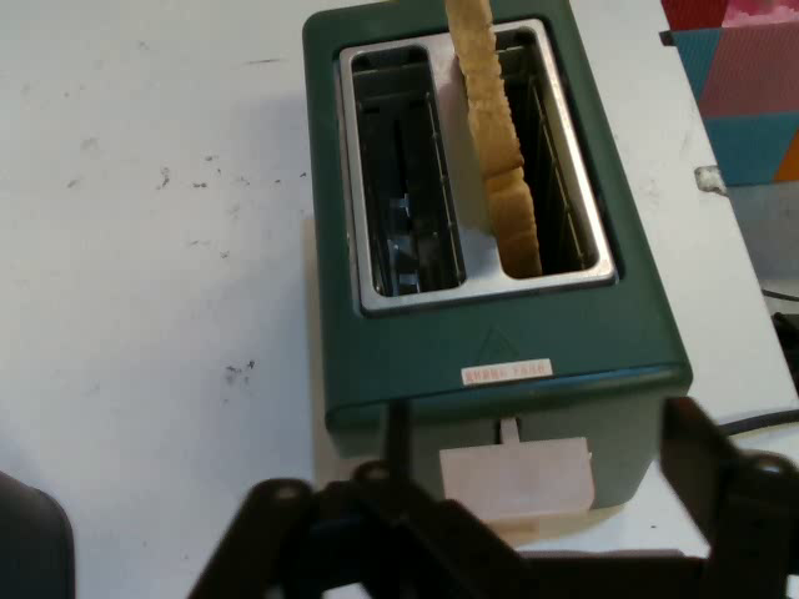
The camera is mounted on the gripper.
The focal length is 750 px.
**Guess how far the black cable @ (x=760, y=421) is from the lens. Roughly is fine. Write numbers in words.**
sixteen inches

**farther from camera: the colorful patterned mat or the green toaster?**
the colorful patterned mat

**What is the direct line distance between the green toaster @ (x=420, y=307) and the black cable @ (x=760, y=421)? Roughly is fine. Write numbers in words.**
nine inches

